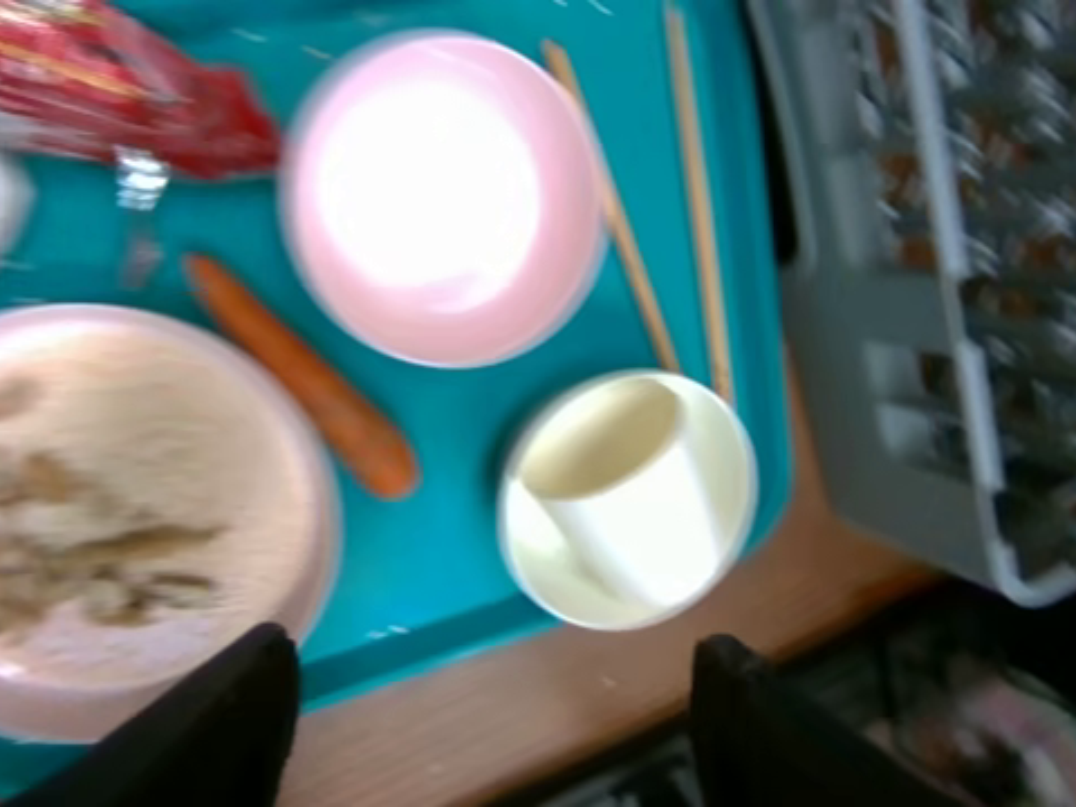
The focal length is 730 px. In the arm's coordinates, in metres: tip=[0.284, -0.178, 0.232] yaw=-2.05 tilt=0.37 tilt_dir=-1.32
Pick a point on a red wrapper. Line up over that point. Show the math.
Red wrapper: at (72, 81)
Spot straight below the gripper: (345, 368)
Error right in the picture ≈ -0.091 m
Error up in the picture ≈ 0.107 m
Picture right, in the arm's axes = (cos(yaw), sin(yaw)) = (cos(-2.05), sin(-2.05)) = (-0.461, -0.887)
Picture up, in the arm's axes = (-sin(yaw), cos(yaw)) = (0.887, -0.461)
Move = error right × picture right + error up × picture up = -0.091 × (-0.461, -0.887) + 0.107 × (0.887, -0.461) = (0.137, 0.031) m
Target = tip + move = (0.284, -0.178) + (0.137, 0.031) = (0.421, -0.147) m
Length of the move = √(0.137² + 0.031²) = 0.140 m
Already lined up (within 0.02 m)? 0.140 ≥ 0.02, so no
